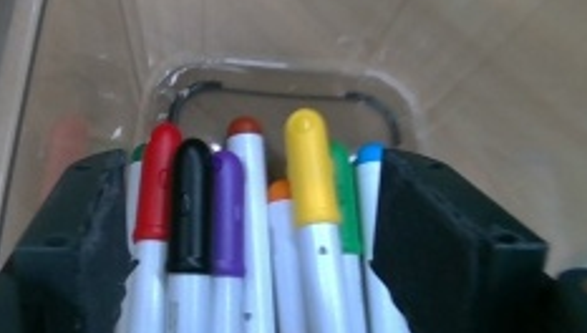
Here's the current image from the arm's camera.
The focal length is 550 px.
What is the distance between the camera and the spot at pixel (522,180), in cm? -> 26.3
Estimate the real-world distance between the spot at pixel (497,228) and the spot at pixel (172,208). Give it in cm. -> 13.4
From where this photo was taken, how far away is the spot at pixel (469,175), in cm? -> 25.9
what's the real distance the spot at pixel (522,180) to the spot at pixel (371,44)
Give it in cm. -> 9.1
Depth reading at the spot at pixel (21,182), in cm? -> 9.3
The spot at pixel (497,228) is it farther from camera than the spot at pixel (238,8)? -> nope
